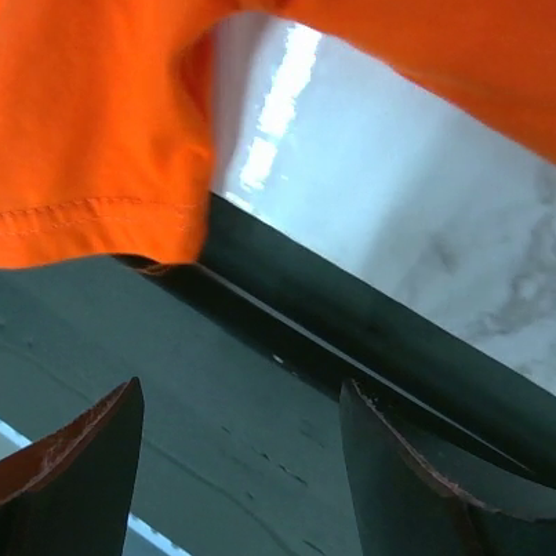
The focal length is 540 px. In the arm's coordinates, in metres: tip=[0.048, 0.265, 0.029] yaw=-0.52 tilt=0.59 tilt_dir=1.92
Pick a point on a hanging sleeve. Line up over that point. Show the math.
Hanging sleeve: at (29, 126)
Where the gripper would land: (268, 362)
Offset right in the picture ≈ -0.064 m
Offset up in the picture ≈ 0.067 m
Picture right, in the arm's axes = (cos(yaw), sin(yaw)) = (cos(-0.52), sin(-0.52)) = (0.868, -0.497)
Picture up, in the arm's axes = (-sin(yaw), cos(yaw)) = (0.497, 0.868)
Move = offset right × picture right + offset up × picture up = -0.064 × (0.868, -0.497) + 0.067 × (0.497, 0.868) = (-0.022, 0.090) m
Target = tip + move = (0.048, 0.265) + (-0.022, 0.090) = (0.026, 0.355) m
Distance to move = √((-0.022)² + 0.090²) = 0.093 m
Lined up before the move (within 0.02 m)? 0.093 ≥ 0.02, so no
